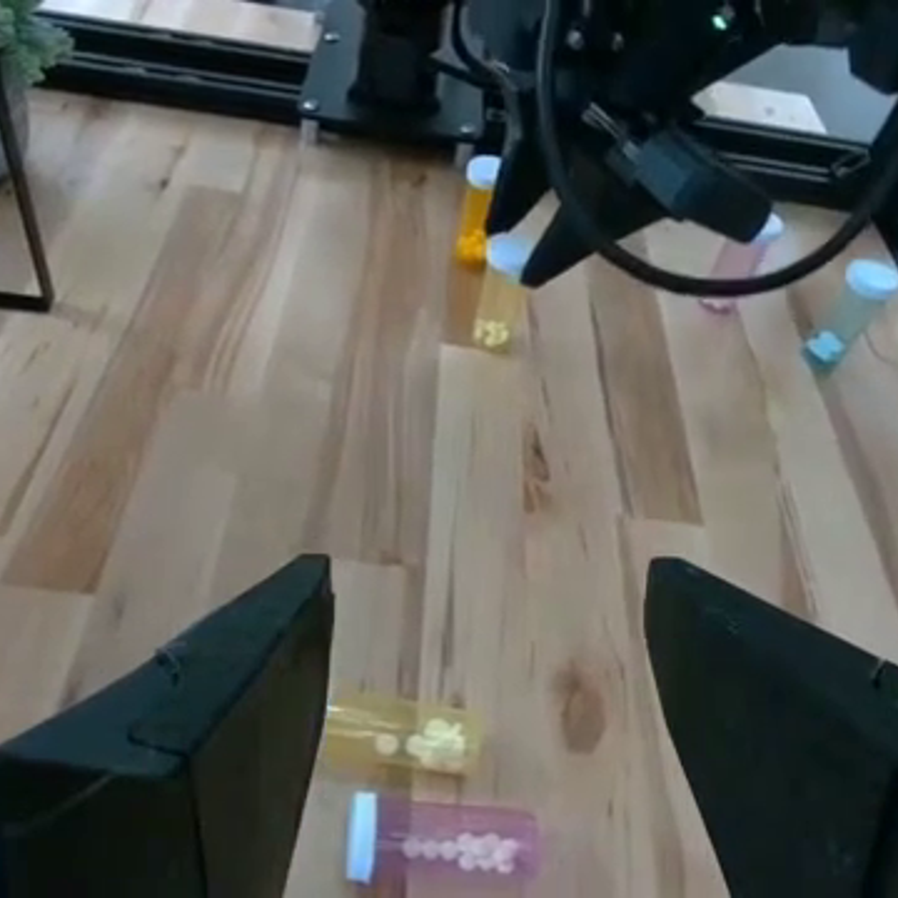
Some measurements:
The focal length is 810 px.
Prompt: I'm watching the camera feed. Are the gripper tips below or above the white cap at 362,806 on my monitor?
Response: In the image, the gripper tips are above the white cap at 362,806.

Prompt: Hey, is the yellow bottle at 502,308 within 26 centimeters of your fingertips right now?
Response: no

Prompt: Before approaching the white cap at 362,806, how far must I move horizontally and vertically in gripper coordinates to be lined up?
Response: It's 33 millimeters left and 146 millimeters down in the gripper's frame.

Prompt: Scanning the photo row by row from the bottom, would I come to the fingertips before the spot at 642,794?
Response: No.

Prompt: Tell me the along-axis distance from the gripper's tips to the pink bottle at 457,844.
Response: Roughly 122 millimeters.

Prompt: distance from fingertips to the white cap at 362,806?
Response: That's about 189 millimeters.

